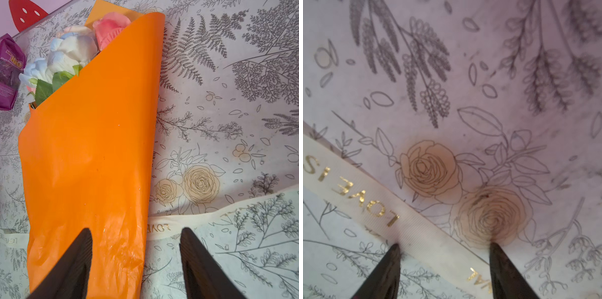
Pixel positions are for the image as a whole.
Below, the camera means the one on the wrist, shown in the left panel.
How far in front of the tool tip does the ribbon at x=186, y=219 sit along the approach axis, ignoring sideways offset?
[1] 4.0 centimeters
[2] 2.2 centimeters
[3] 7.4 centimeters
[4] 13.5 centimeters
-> 3
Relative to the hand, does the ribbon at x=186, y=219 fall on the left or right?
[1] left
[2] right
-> 2
